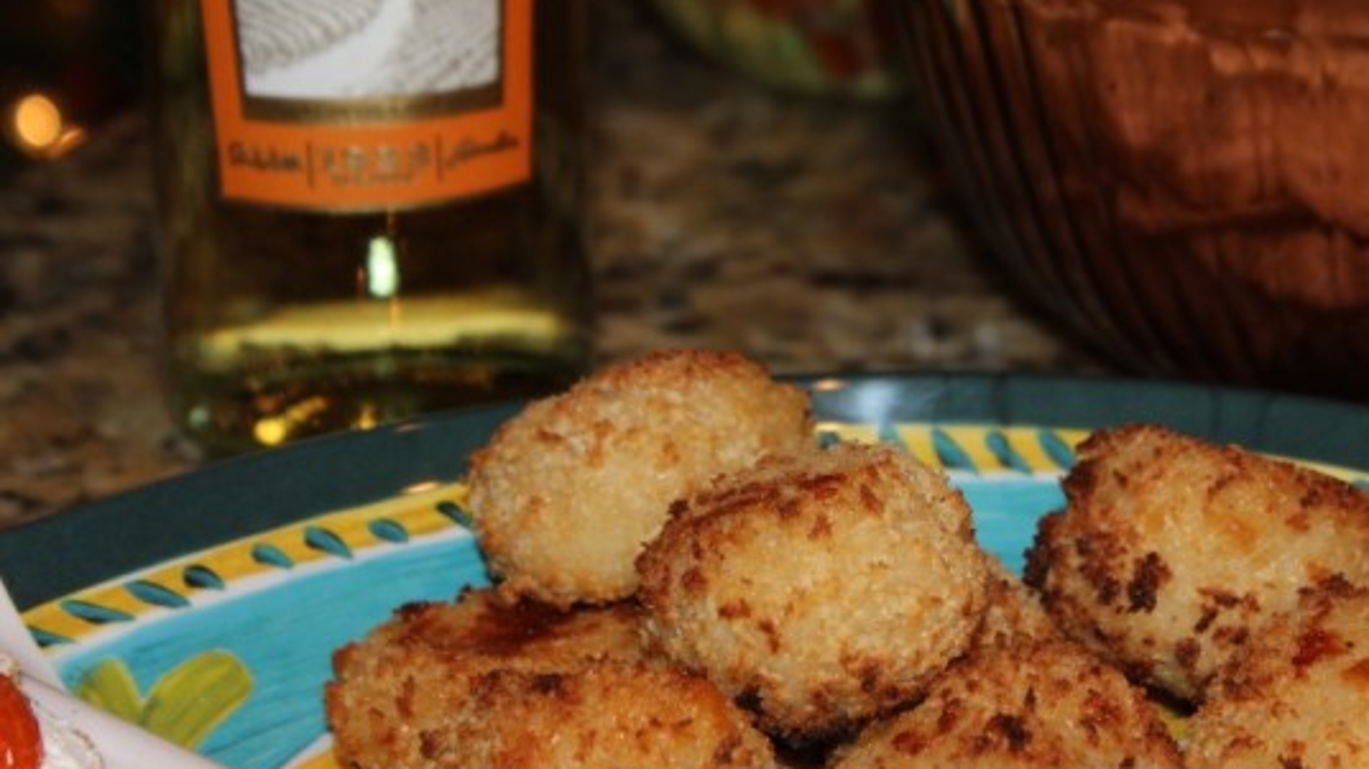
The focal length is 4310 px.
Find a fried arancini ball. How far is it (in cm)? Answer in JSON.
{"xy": [522, 703], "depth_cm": 54.4}
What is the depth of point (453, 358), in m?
0.689
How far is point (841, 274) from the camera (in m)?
0.790
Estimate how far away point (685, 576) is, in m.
0.553
